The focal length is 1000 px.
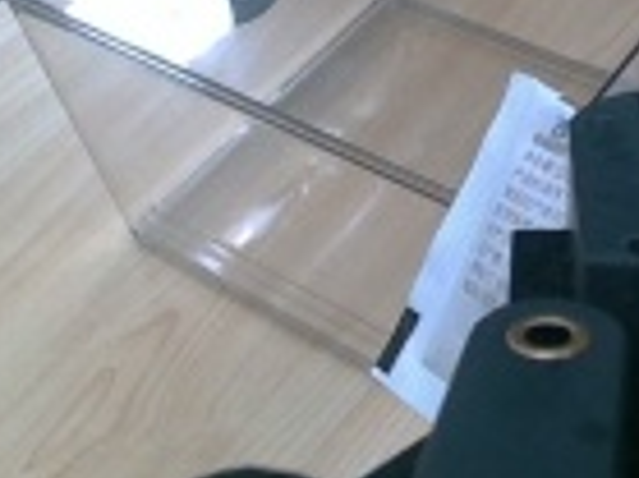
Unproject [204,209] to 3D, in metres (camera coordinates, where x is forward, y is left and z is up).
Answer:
(0.310, 0.032, 0.009)

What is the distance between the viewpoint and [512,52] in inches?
15.58

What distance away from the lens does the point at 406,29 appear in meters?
0.416

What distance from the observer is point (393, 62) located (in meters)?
0.406

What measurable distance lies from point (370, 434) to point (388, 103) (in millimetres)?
138

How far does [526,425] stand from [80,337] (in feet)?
0.990

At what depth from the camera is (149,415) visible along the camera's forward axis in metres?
0.329

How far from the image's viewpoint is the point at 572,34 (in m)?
0.389

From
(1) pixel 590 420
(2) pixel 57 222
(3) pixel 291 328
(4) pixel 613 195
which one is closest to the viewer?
(1) pixel 590 420

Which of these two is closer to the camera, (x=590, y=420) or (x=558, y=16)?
(x=590, y=420)

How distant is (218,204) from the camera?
0.987 ft

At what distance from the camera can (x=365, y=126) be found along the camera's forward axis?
0.387 meters

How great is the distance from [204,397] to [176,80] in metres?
0.112

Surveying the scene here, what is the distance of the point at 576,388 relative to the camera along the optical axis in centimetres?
6.6

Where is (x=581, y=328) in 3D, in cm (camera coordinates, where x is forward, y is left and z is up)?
(7.2, -1.9, -0.7)

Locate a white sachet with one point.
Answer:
(494, 232)

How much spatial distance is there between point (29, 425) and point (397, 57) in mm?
186

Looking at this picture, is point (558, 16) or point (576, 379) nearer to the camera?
point (576, 379)
